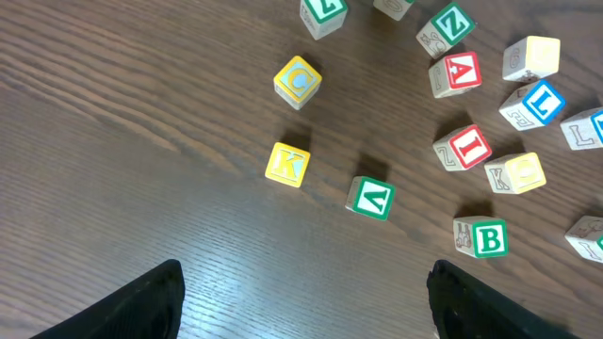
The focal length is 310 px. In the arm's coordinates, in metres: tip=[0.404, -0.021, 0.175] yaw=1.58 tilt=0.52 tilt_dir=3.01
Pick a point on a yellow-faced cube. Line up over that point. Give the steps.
Yellow-faced cube: at (289, 159)
Where the gripper would land: (286, 218)
Offset right in the image ≈ 0.001 m
Offset up in the image ≈ 0.051 m
Image right, in the arm's axes = (cos(yaw), sin(yaw)) = (cos(1.58), sin(1.58)) = (-0.009, 1.000)
Image up, in the arm's axes = (-sin(yaw), cos(yaw)) = (-1.000, -0.009)
Move = offset right * image right + offset up * image up = 0.001 * (-0.009, 1.000) + 0.051 * (-1.000, -0.009) = (-0.051, 0.001) m
New position = tip + move = (0.404, -0.021) + (-0.051, 0.001) = (0.353, -0.020) m
Length of the move = sqrt((-0.051)^2 + 0.001^2) = 0.051 m
Lined up before moving (within 0.02 m)? 0.051 >= 0.02, so no
